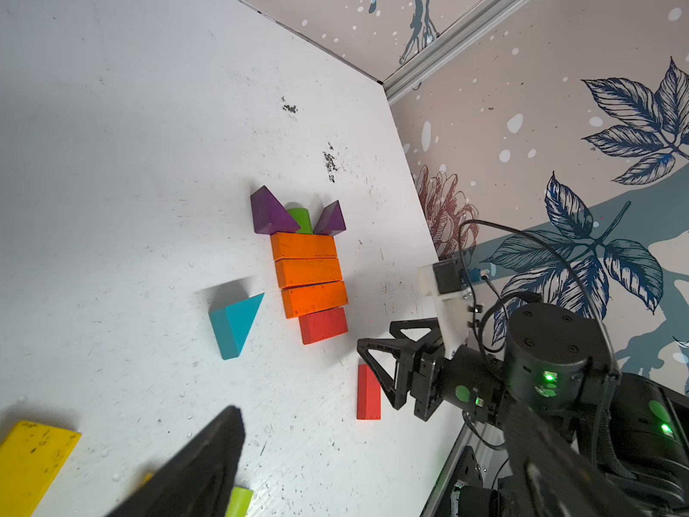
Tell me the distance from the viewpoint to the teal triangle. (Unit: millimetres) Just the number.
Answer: 243
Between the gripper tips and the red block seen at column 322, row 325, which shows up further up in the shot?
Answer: the red block seen at column 322, row 325
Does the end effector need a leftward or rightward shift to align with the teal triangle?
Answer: left
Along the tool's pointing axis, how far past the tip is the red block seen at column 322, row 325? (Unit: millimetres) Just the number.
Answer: 203
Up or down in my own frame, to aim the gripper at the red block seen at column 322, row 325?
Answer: down
